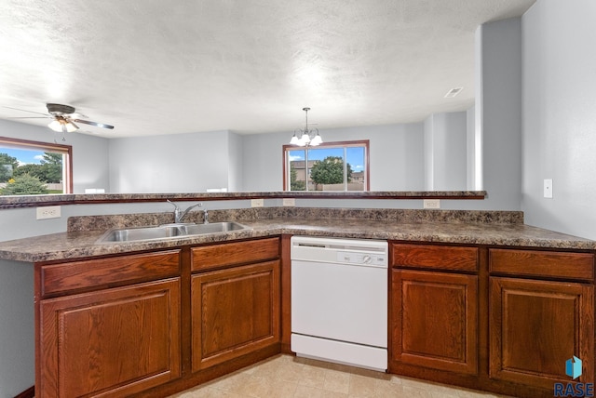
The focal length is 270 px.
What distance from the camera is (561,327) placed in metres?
1.34

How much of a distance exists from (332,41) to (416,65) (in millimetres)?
1050

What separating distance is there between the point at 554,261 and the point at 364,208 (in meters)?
1.19

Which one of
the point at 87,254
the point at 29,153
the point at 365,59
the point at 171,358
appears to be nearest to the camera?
the point at 87,254

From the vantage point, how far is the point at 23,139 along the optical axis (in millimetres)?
5016

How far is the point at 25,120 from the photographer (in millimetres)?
4836

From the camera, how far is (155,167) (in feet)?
20.7

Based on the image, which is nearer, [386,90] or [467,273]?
[467,273]

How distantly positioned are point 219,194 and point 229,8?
133cm

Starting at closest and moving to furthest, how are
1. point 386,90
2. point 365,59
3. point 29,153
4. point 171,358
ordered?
point 171,358
point 365,59
point 386,90
point 29,153

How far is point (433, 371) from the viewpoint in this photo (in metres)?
1.58

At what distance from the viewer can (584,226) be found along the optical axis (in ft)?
4.51

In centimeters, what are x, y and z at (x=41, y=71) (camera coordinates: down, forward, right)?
(-132, 281, -264)

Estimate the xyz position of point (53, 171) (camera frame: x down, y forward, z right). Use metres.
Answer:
(-0.56, 5.57, -4.99)

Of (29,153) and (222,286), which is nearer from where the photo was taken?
(222,286)

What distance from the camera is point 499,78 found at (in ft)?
6.40

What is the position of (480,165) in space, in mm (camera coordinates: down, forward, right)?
(-244, 2010, 1348)

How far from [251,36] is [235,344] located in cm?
229

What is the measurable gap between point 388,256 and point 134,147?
6.65m

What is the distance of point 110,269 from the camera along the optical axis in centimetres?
132

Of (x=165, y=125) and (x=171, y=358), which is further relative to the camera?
(x=165, y=125)

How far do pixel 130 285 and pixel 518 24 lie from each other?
2979mm

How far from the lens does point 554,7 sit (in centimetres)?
158
